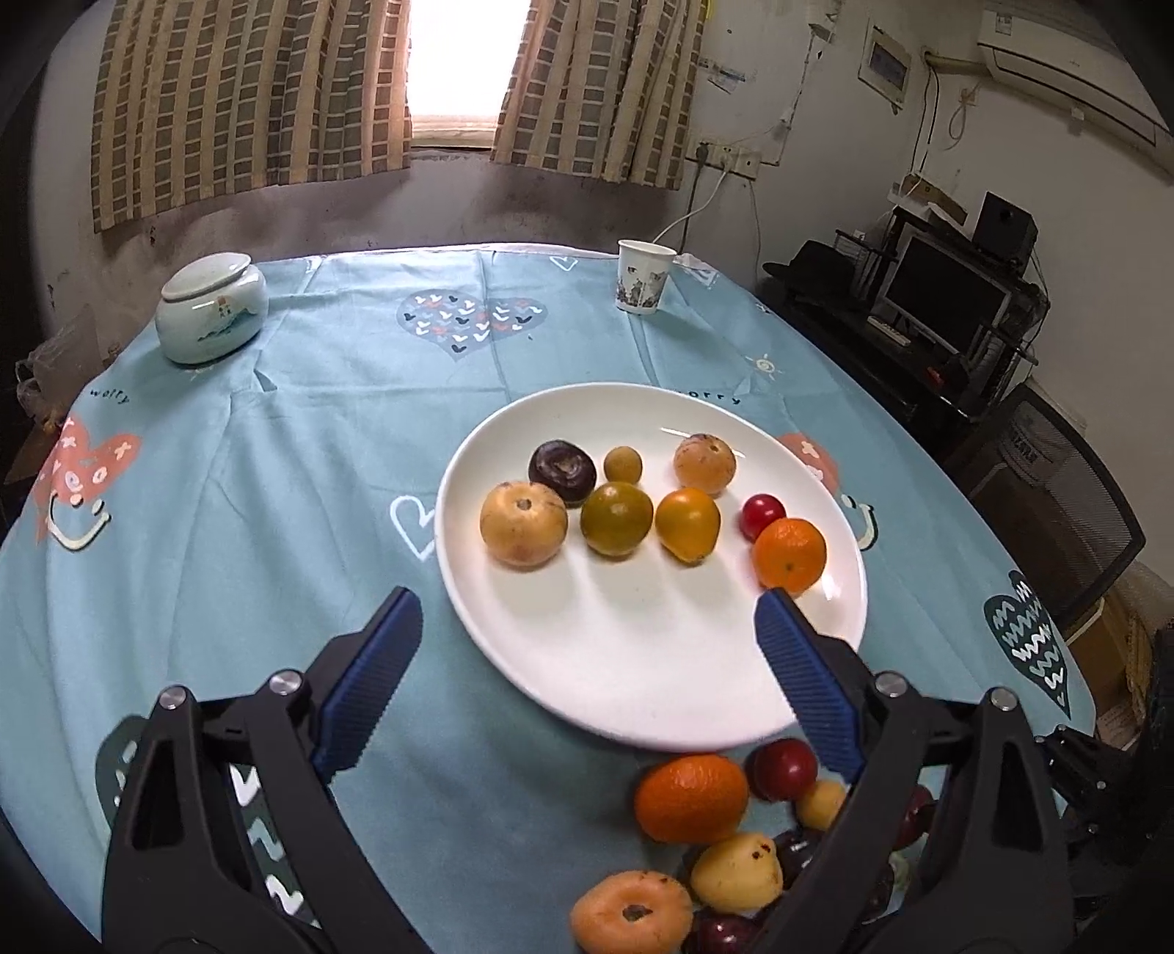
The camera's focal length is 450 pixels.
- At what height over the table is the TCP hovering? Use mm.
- The tips are 94 millimeters up.
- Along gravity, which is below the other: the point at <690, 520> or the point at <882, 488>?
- It's the point at <882, 488>.
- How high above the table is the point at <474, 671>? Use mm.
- Its height is 0 millimeters.
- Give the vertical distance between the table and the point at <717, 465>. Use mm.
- Its height is 32 millimeters.
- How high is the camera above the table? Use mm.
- It's 207 millimeters up.
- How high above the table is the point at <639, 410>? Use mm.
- It's 20 millimeters up.
